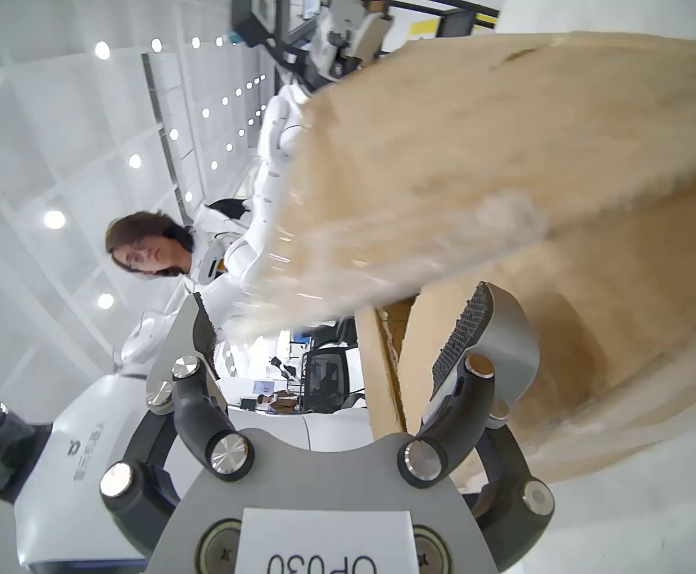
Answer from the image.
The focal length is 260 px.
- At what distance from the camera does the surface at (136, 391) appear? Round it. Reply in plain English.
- Roughly 41 cm from the viewpoint.
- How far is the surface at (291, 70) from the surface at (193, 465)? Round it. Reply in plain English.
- My estimate is 56 cm.
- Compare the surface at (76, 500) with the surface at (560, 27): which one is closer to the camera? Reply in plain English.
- Closer: the surface at (560, 27)
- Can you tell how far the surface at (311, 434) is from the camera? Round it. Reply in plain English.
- About 45 cm.
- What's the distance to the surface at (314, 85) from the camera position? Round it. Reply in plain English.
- It's 32 cm away.
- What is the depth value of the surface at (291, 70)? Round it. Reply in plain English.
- About 32 cm from the camera.
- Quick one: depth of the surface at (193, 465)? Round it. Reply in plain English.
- Depth: 37 cm.
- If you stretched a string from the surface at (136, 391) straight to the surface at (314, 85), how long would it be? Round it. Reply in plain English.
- I get 52 cm.
